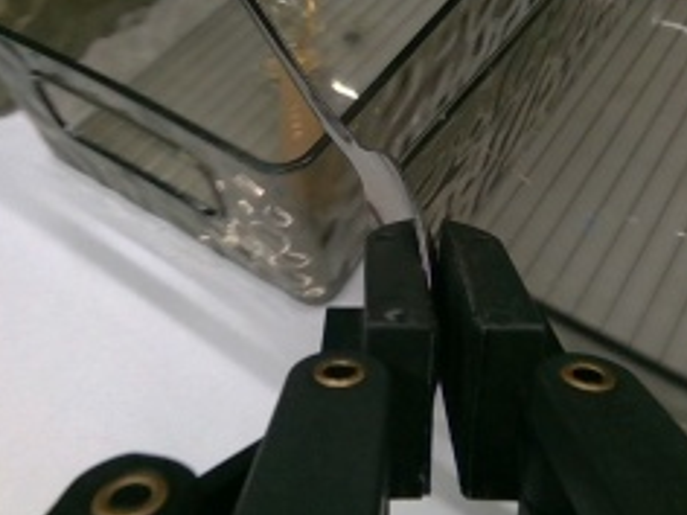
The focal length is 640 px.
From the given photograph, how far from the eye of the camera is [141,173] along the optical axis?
22.5 cm

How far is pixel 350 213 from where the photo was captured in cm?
20.4

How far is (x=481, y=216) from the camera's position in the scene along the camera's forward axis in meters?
0.240

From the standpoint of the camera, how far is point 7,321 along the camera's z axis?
0.766 feet

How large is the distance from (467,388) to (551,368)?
0.012 metres

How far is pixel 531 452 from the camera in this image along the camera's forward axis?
73 millimetres

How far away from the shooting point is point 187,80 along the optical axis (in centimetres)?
29.6

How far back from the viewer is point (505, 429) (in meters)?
0.076

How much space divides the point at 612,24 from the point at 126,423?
0.271 meters

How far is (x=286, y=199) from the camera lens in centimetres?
17.4

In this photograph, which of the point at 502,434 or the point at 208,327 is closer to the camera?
the point at 502,434

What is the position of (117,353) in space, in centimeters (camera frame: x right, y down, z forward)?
(-7.8, 3.3, 22.2)

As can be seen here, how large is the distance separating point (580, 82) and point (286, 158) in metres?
0.134

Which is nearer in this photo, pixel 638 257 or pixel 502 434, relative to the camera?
pixel 502 434

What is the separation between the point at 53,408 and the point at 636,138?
241 millimetres

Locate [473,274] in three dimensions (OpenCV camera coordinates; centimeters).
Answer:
(1.7, 0.2, 8.4)

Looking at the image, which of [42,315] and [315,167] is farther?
[42,315]
